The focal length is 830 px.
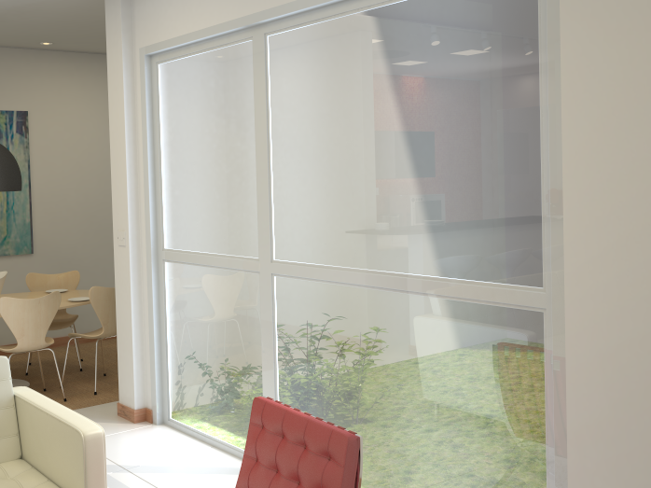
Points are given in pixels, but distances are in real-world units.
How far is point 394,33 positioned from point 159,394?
3272mm

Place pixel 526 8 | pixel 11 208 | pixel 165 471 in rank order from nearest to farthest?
1. pixel 526 8
2. pixel 165 471
3. pixel 11 208

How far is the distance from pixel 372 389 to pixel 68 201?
5596 millimetres

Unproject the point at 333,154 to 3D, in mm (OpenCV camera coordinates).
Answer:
(41, -474, 4361)

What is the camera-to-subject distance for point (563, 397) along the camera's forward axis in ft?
10.9

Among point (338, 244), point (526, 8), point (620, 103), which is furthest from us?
point (338, 244)

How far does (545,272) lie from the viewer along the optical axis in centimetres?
342

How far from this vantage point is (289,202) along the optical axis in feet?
15.3

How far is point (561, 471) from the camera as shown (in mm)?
3364

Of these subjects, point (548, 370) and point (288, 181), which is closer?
point (548, 370)

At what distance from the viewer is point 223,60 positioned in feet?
16.7

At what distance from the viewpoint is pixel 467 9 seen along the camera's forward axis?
361cm

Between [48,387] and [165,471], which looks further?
[48,387]

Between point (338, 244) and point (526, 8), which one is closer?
point (526, 8)

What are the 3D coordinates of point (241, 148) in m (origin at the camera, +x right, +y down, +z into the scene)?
(-0.52, -0.58, 5.01)

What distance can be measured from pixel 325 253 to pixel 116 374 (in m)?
3.79

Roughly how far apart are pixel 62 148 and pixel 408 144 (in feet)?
19.1

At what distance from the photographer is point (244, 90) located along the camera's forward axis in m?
4.93

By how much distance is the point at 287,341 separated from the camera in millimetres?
4786

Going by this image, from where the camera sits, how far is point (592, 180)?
10.3 feet

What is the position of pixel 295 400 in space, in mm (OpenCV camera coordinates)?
(-176, 895, 4773)

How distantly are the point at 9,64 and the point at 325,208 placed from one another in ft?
17.5

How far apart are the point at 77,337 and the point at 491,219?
4.60 metres
